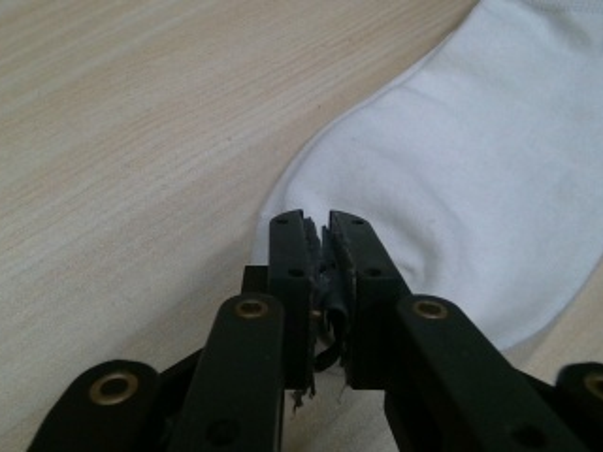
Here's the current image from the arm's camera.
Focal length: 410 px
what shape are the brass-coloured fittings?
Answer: they're round, like little rings.
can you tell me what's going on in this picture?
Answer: a black gripper with its jaws close together is over a light wood-grain surface. a piece of plain white fabric with a curved edge is lying there, partly behind the jaws and running out of view on the right.
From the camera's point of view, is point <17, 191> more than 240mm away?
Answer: No
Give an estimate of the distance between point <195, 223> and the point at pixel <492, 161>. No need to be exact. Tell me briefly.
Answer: Around 98mm.
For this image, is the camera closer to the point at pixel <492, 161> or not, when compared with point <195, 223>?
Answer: No
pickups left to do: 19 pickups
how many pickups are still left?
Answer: 19 pickups
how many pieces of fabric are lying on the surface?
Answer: just one
